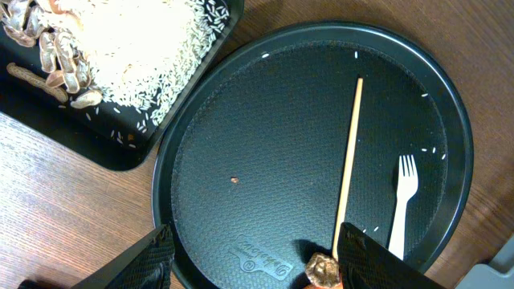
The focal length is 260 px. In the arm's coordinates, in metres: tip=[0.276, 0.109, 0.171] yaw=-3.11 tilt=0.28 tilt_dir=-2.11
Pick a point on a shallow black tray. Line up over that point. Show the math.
Shallow black tray: at (258, 131)
Where the gripper would land: (230, 139)
Gap right in the picture ~ 0.029 m
Gap up in the picture ~ 0.008 m
Picture right, in the arm's axes = (cos(yaw), sin(yaw)) = (cos(-3.11), sin(-3.11)) = (-1.000, -0.032)
Picture up, in the arm's axes = (-sin(yaw), cos(yaw)) = (0.032, -1.000)
Move = gap right * picture right + gap up * picture up = 0.029 * (-1.000, -0.032) + 0.008 * (0.032, -1.000) = (-0.029, -0.009) m
Goal = tip + move = (0.276, 0.109) + (-0.029, -0.009) = (0.247, 0.100) m
Distance to move = sqrt((-0.029)**2 + (-0.009)**2) = 0.030 m
Lined up to begin with (within 0.02 m)? 0.030 >= 0.02, so no
